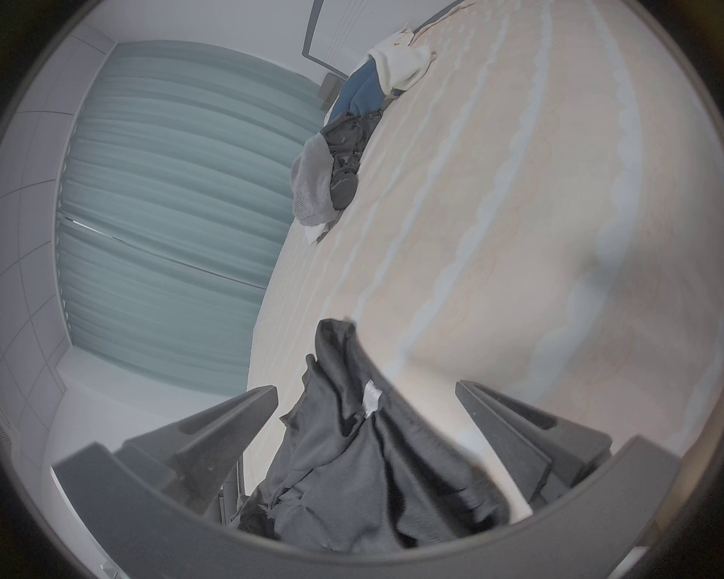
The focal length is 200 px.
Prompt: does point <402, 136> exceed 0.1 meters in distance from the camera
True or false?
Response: True.

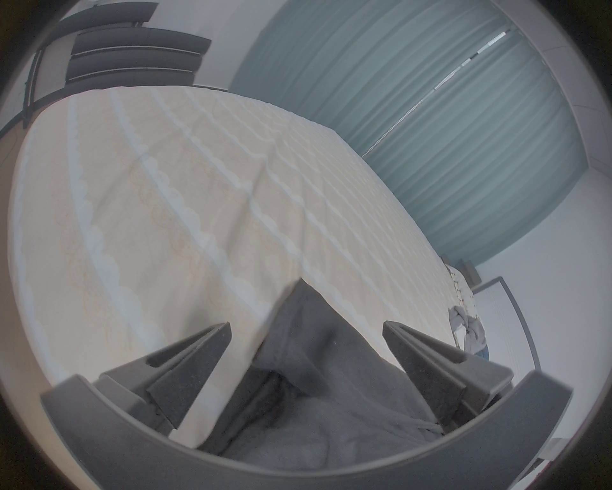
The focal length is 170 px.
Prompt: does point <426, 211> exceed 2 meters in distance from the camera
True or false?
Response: False.

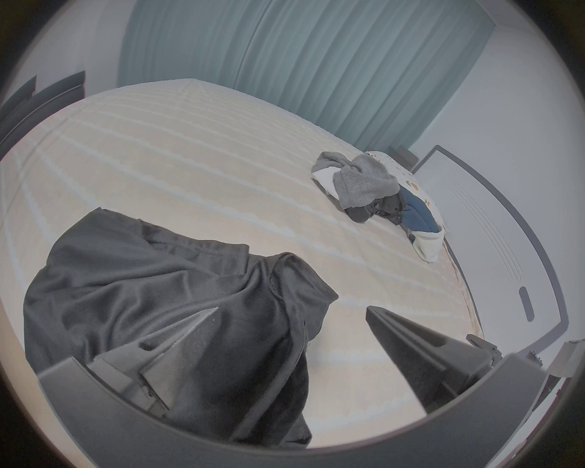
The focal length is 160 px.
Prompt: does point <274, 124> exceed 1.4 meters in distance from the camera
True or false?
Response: False.

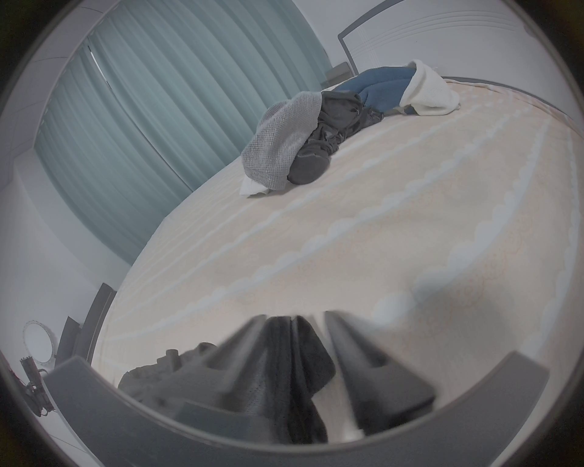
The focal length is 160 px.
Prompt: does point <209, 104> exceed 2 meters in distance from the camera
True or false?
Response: False.

